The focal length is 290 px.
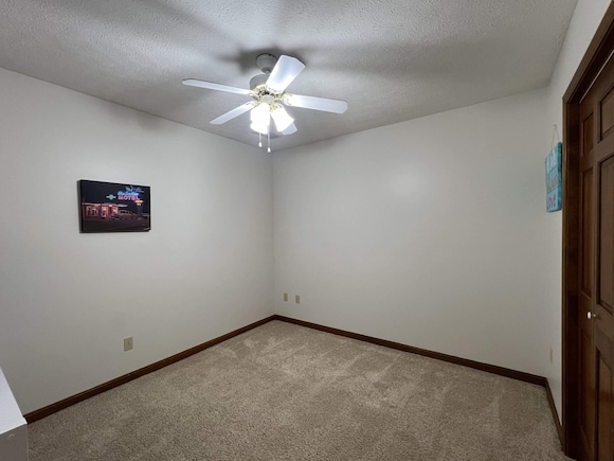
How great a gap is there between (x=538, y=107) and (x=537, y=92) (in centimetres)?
12

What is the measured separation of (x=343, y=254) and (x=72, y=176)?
271 cm

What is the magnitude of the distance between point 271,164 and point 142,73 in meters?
2.23

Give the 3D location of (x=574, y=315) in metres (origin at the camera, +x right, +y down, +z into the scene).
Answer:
(1.52, 0.48, 1.67)

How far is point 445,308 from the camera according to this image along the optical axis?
2.90 meters

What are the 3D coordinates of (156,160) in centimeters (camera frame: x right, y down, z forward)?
(-146, -68, 286)

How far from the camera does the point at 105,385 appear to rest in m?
2.45

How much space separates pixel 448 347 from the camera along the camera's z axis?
2.90 m

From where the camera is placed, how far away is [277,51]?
1841mm

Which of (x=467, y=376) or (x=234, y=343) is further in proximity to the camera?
(x=234, y=343)

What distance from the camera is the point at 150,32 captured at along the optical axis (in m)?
1.65

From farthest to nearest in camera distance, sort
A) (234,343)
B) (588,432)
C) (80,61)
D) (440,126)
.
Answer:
(234,343), (440,126), (80,61), (588,432)

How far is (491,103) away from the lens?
2.60m

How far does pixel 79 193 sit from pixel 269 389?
2.20 meters

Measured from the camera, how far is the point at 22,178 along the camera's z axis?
2058 mm

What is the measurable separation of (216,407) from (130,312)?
1.17 m

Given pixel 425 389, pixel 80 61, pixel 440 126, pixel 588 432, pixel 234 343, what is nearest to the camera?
pixel 588 432

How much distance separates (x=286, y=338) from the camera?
3543mm

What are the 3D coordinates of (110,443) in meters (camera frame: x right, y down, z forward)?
(-1.24, 1.34, 1.85)

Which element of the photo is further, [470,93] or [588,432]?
[470,93]

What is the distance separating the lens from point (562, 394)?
173 cm

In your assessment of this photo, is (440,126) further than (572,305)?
Yes

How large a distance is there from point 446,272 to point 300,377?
5.60 ft
